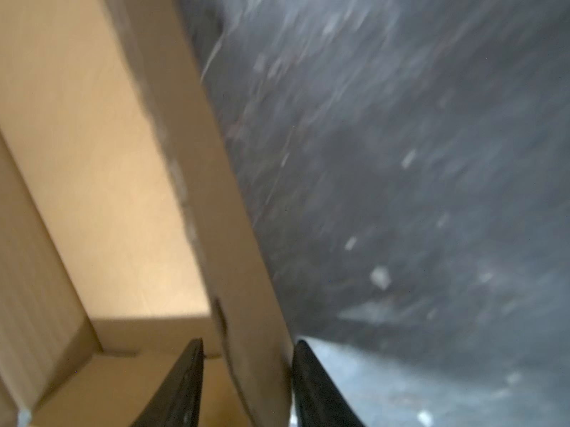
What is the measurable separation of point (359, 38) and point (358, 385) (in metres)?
0.117

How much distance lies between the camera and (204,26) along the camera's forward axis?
0.081 m

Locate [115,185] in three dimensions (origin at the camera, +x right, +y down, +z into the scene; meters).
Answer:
(-0.086, -0.013, 0.110)

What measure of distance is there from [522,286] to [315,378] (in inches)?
2.46

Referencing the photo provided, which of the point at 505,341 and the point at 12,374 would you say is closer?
the point at 505,341

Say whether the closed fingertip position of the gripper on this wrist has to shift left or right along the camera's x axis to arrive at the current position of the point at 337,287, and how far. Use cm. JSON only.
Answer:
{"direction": "right", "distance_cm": 3.5}

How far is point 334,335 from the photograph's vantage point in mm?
101

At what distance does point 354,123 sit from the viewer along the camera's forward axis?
78 mm

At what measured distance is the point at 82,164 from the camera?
0.366 feet

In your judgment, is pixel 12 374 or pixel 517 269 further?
pixel 12 374

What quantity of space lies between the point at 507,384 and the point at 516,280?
0.034 metres

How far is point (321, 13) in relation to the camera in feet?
0.236

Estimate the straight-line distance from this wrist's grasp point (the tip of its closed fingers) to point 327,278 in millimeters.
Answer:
42

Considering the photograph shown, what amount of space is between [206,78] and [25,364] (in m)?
0.175

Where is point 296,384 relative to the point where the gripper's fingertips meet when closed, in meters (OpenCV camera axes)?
(0.019, 0.007, -0.006)

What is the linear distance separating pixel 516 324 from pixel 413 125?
6.2 cm

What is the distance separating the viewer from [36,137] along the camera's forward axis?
0.377ft

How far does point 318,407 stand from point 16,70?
0.195 m

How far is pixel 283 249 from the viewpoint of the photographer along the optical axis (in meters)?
0.097

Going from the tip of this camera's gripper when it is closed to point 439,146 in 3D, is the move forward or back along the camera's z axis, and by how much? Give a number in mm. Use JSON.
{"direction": "back", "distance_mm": 19}

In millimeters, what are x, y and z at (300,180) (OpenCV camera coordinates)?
(5, -11, 87)

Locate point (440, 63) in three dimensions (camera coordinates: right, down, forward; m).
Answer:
(0.039, -0.036, 0.069)

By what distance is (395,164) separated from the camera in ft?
0.255

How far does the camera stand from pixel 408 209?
8.0cm
